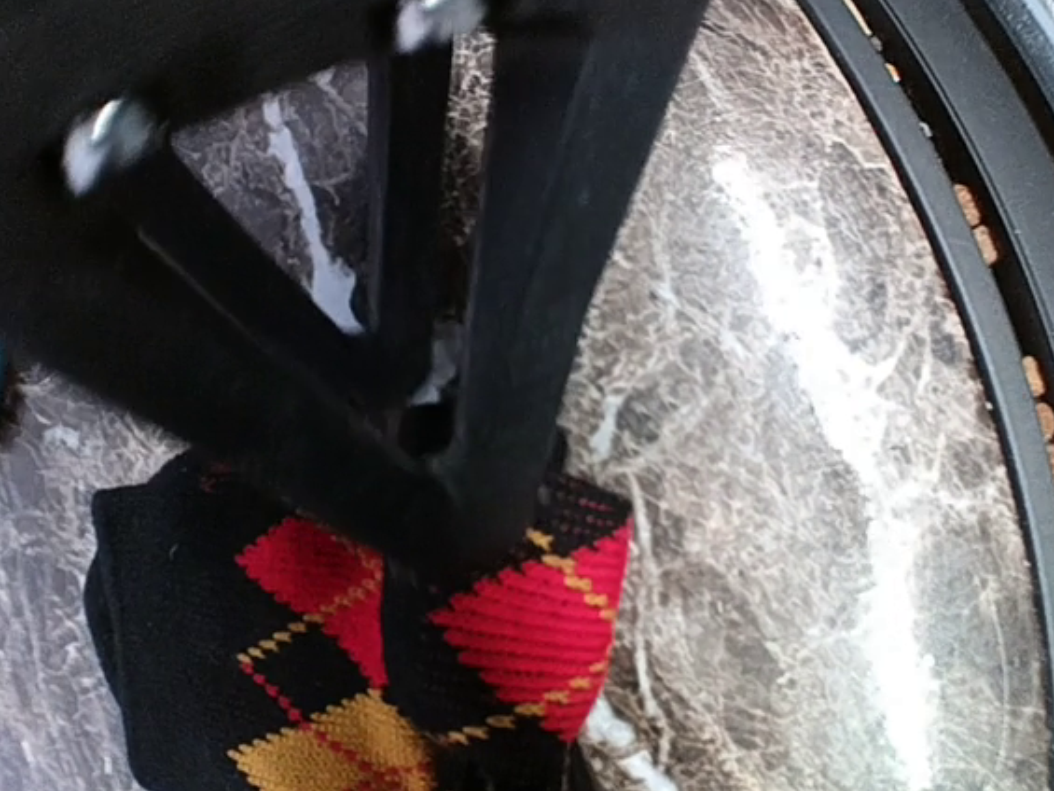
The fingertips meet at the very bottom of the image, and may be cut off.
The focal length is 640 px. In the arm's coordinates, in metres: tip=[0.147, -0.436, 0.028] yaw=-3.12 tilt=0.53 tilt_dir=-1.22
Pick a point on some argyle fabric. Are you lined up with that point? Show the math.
Argyle fabric: pixel (357, 713)
Where the gripper would land: (546, 724)
Gap right in the image ≈ -0.032 m
Gap up in the image ≈ 0.003 m
Image right, in the arm's axes = (cos(yaw), sin(yaw)) = (cos(-3.12), sin(-3.12)) = (-1.000, -0.022)
Image up, in the arm's axes = (-sin(yaw), cos(yaw)) = (0.022, -1.000)
Move = gap right · image right + gap up · image up = -0.032 · (-1.000, -0.022) + 0.003 · (0.022, -1.000) = (0.032, -0.002) m
New position = tip + move = (0.147, -0.436) + (0.032, -0.002) = (0.179, -0.438) m
Length of the move = √(0.032² + (-0.002)²) = 0.032 m
Lined up (within 0.02 m)? 0.032 ≥ 0.02, so no
